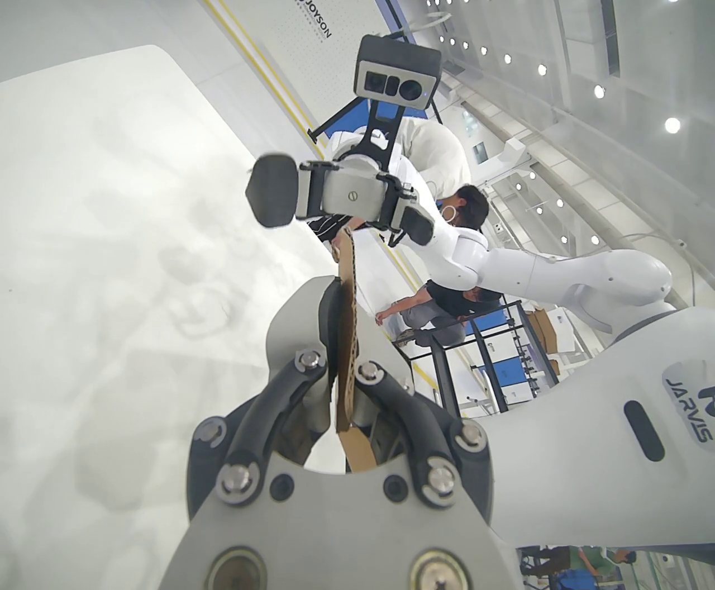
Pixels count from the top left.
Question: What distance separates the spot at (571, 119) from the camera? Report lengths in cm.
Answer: It's roughly 391 cm from the lens.

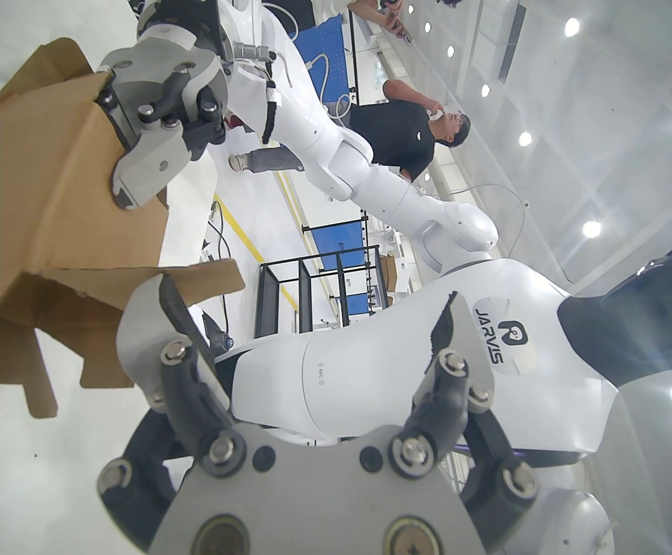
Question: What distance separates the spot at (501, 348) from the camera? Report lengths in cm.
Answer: It's roughly 30 cm from the lens.

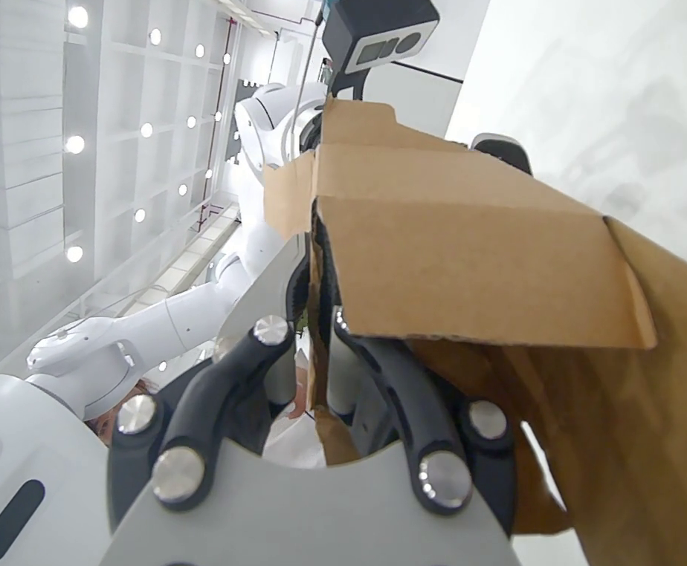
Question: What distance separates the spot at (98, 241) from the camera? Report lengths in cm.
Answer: It's roughly 486 cm from the lens.

